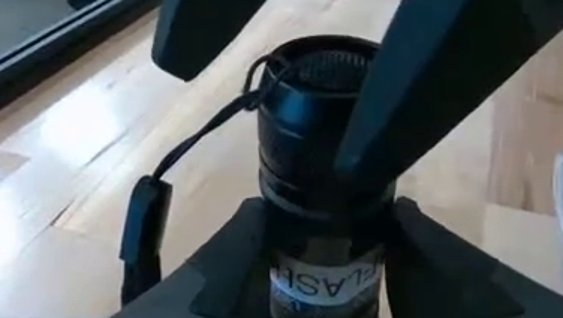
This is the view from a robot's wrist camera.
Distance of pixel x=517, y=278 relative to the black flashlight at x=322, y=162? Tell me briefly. The distance from the black flashlight at x=322, y=162 to pixel x=517, y=278 is 36 mm.
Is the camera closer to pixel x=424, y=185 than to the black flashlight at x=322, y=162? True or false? False
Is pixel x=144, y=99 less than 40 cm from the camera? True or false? True
